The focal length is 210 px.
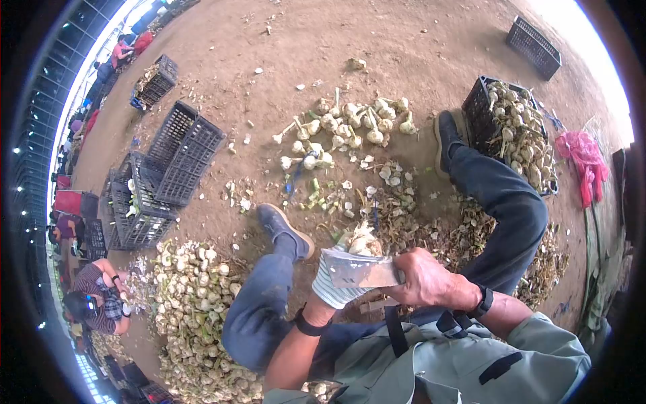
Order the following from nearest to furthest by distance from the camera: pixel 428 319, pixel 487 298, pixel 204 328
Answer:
pixel 487 298 < pixel 428 319 < pixel 204 328

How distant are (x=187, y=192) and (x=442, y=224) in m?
1.159

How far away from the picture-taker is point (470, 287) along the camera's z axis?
0.234 metres

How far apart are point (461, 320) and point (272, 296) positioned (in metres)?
0.401

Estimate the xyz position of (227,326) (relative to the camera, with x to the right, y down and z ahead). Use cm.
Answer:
(-20.0, 26.9, 32.4)

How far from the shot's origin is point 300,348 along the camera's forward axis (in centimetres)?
27.6

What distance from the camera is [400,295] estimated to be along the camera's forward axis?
0.814 feet

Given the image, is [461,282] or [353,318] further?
[353,318]

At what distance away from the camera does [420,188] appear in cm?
71.4

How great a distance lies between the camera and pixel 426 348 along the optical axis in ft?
0.780

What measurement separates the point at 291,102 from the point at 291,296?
0.815 m

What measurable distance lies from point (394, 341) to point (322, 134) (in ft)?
2.487

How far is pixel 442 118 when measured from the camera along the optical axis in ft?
2.224

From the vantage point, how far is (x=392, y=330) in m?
0.356

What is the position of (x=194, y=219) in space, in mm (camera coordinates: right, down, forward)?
(-664, 123, 891)

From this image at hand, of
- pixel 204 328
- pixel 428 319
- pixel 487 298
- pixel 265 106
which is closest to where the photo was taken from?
pixel 487 298

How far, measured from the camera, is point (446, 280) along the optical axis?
248 mm

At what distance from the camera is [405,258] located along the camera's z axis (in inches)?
10.72

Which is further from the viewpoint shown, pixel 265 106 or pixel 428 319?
pixel 265 106

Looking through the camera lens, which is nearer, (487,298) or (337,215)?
(487,298)

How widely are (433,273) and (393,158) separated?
56.9cm

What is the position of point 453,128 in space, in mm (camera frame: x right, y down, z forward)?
(491, -254, 656)

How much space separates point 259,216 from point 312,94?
0.601m
